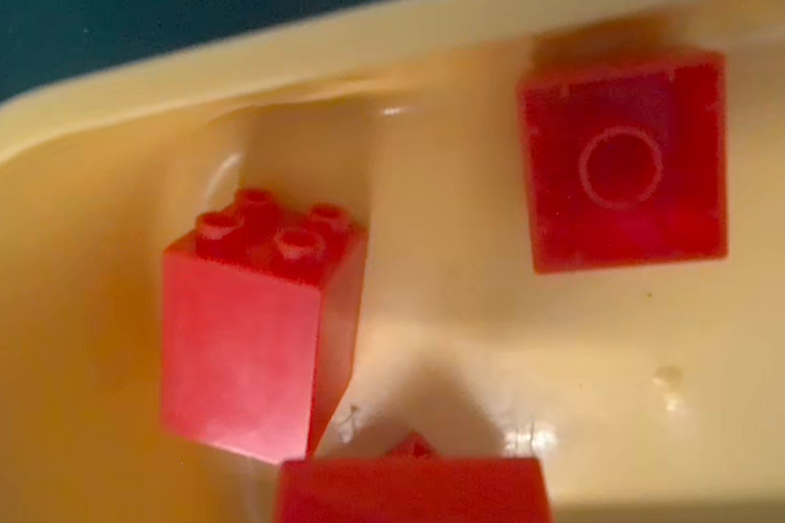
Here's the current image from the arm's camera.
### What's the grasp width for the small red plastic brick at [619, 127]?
About 0.033 m, judging by the image.

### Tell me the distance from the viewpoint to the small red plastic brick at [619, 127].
0.109 m, roughly.

